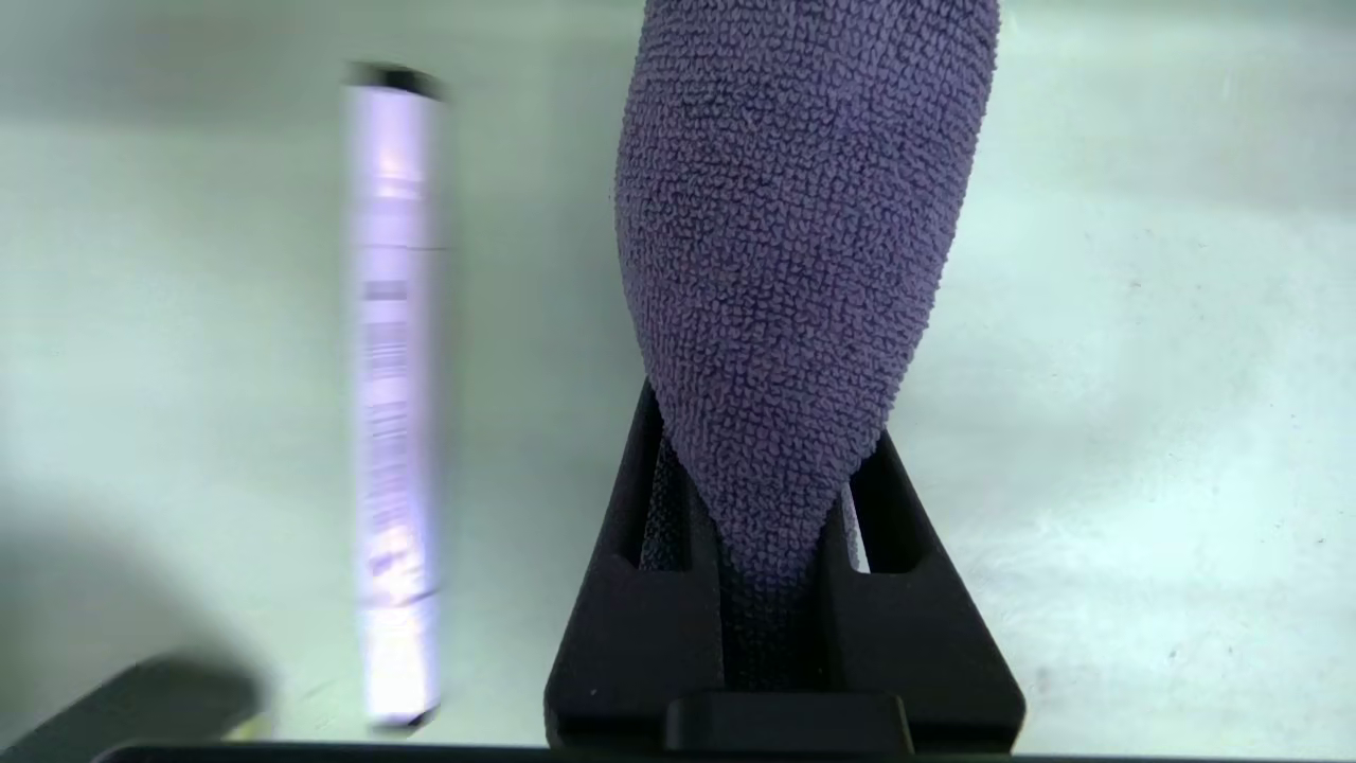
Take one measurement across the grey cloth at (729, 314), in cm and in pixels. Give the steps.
Real span ~ 3.6 cm
Opposite edges: (627, 294), (912, 352)
Span in pixels = sqrt((912 - 627)**2 + (352 - 294)**2) = 291 px
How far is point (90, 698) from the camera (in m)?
0.15
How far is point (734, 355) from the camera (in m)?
0.08
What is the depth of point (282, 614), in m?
0.18
